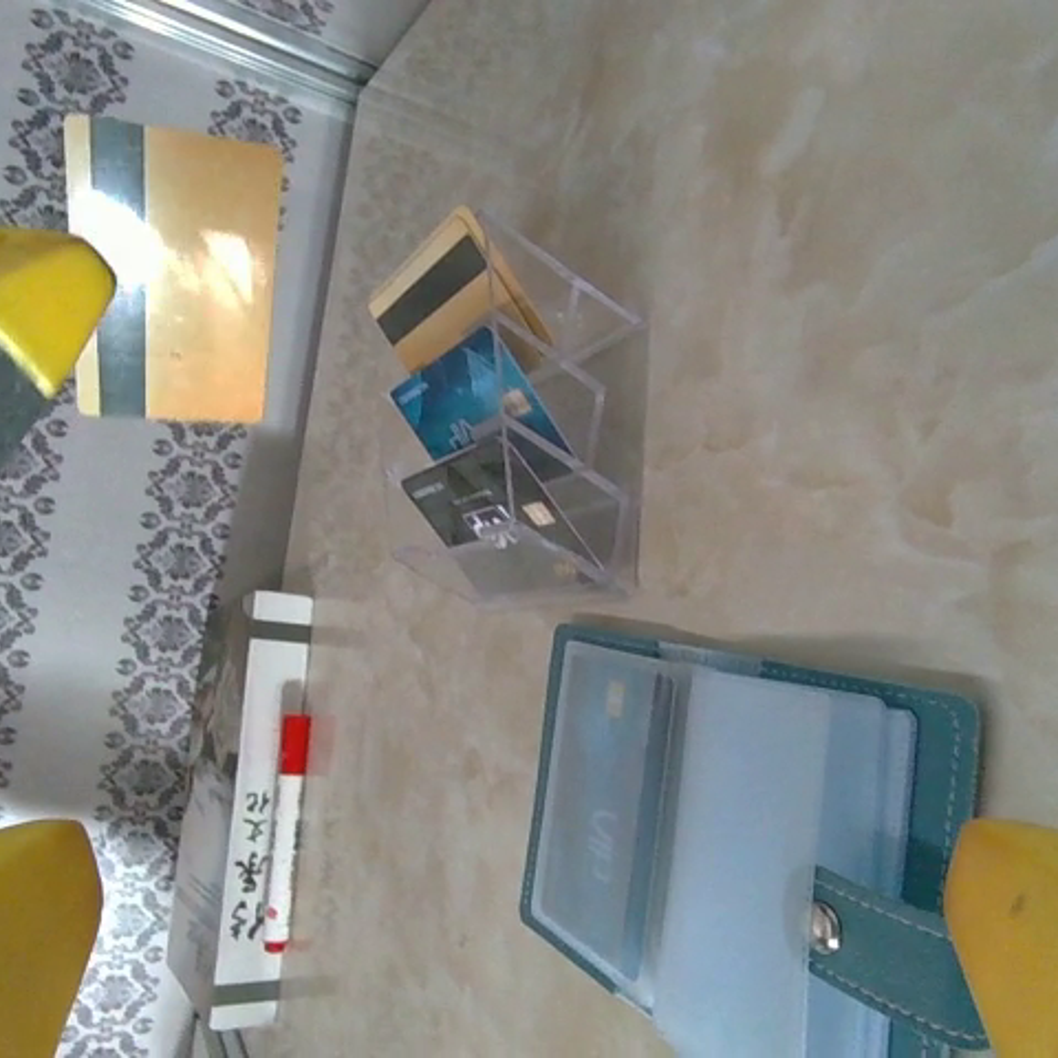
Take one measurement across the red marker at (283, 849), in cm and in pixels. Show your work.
Physical span ~ 14.7 cm
Opposite edges: (273, 953), (297, 714)
Span in pixels = sqrt((297 - 273)**2 + (953 - 714)**2) = 240 px
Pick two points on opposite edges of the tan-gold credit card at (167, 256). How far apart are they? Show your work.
Physical span ~ 7.8 cm
Opposite edges: (158, 416), (175, 128)
Span in pixels = sqrt((175 - 158)**2 + (416 - 128)**2) = 289 px
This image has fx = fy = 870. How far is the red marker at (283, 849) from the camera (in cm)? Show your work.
Distance = focal length * physical span / span in pixels = 870 * 14.7 / 240 = 53.3 cm
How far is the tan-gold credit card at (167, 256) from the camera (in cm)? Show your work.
Distance = focal length * physical span / span in pixels = 870 * 7.8 / 289 = 23.5 cm
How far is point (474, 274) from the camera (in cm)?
28.6
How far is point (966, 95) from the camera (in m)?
0.197
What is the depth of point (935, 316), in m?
0.196
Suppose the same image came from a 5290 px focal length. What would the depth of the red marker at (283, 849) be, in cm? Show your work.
Distance = focal length * physical span / span in pixels = 5290 * 14.7 / 240 = 324.0 cm
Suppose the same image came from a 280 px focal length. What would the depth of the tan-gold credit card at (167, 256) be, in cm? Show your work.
Distance = focal length * physical span / span in pixels = 280 * 7.8 / 289 = 7.6 cm
